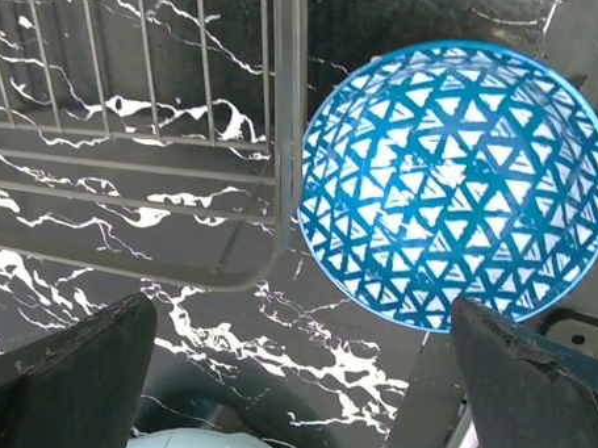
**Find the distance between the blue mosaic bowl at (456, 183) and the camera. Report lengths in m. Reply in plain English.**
The z-distance from the camera to the blue mosaic bowl at (456, 183) is 0.227 meters.

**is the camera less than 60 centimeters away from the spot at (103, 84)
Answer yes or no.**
Yes.

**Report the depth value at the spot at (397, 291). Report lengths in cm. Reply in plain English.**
In camera coordinates, the spot at (397, 291) has a depth of 22.7 centimeters.

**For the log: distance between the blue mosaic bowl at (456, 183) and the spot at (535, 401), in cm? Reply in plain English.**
The real-world distance between the blue mosaic bowl at (456, 183) and the spot at (535, 401) is approximately 14.6 centimeters.

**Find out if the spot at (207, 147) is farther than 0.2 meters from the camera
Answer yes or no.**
Yes.

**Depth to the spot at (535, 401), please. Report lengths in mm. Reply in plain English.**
The camera sees the spot at (535, 401) at a depth of 92 millimeters.

